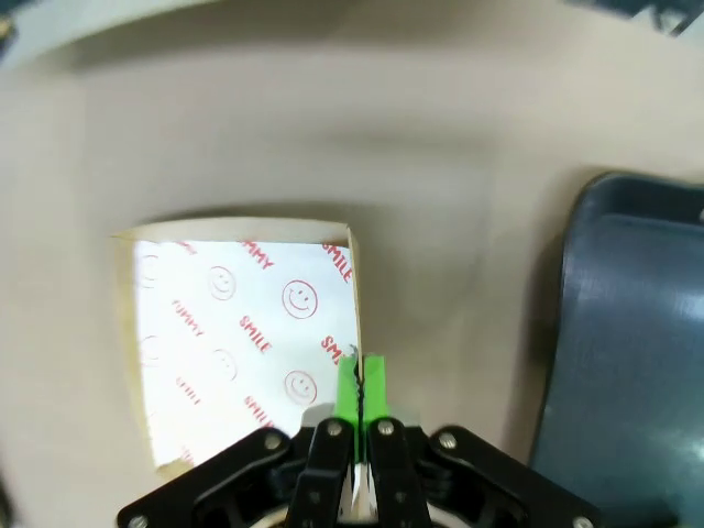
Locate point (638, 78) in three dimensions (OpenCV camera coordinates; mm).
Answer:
(154, -107, 161)

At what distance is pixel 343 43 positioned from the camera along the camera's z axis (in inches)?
6.85

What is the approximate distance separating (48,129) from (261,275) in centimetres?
18.7

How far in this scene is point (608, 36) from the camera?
0.16 m

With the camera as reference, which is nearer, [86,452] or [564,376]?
[564,376]

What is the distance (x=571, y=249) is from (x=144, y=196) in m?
0.22

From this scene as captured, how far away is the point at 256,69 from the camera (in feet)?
0.59

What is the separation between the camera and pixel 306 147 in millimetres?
183

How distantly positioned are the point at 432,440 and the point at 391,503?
0.03 m

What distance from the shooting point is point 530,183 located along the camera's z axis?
0.18 metres

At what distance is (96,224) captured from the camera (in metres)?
0.20

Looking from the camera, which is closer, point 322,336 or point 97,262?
point 322,336

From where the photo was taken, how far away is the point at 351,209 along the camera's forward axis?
0.19 m

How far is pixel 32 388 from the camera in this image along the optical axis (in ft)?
0.76

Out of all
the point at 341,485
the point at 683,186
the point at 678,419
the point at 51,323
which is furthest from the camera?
the point at 51,323

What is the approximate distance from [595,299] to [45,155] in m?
0.34

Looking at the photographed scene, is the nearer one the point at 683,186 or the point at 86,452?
the point at 683,186

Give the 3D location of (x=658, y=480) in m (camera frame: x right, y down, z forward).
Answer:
(0.207, 0.142, 0.191)

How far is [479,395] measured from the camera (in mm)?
196

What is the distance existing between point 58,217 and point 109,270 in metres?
0.06

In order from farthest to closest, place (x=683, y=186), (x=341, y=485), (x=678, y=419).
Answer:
(x=678, y=419) > (x=683, y=186) > (x=341, y=485)

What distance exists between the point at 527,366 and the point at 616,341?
5.3 centimetres

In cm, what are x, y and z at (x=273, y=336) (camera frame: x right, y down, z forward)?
(-4.0, 3.0, 18.6)
